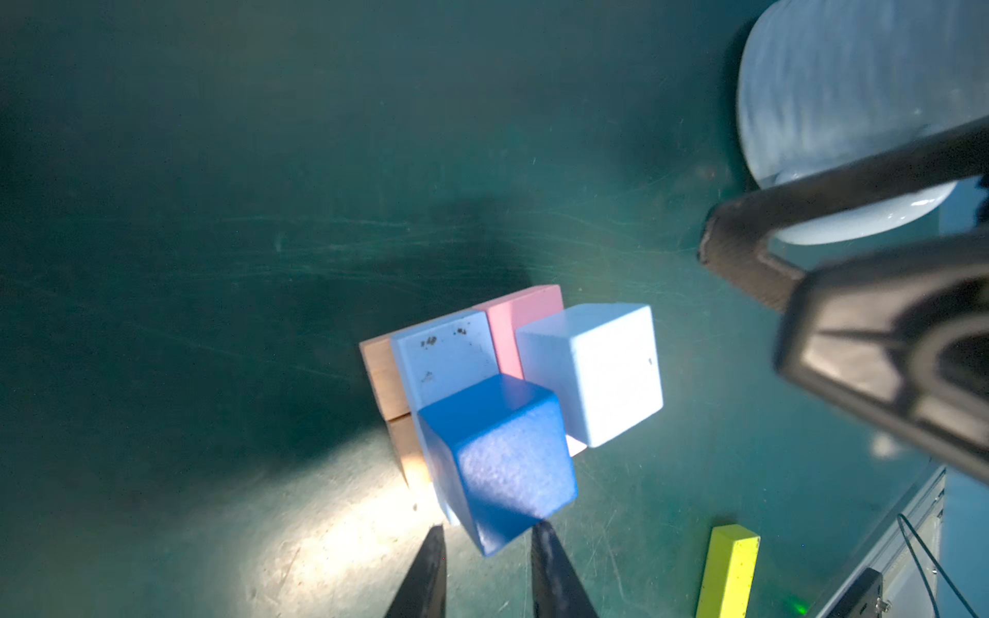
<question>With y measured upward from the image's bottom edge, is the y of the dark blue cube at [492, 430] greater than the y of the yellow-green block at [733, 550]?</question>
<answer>Yes</answer>
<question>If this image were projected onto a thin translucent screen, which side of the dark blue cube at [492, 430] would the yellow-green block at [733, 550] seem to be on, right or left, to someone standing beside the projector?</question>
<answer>Right</answer>
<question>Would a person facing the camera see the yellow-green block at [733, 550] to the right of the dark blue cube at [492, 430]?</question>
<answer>No</answer>
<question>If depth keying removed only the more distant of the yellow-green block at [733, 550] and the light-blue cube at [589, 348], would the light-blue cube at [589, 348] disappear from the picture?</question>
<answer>No</answer>
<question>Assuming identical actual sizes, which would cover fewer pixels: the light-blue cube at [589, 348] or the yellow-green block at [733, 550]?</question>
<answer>The yellow-green block</answer>
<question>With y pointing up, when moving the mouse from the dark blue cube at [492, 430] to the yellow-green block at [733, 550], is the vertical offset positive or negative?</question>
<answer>Negative</answer>
